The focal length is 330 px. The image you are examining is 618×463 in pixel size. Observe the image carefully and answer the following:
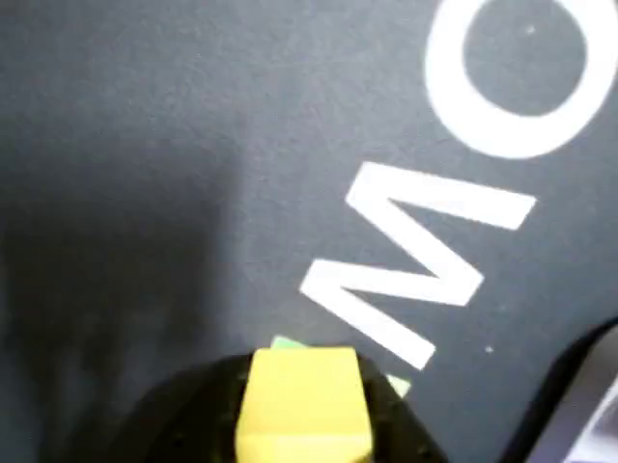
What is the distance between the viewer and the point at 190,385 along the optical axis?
0.10 metres

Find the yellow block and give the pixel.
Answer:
[306, 403]

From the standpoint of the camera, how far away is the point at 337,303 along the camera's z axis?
3.48 inches
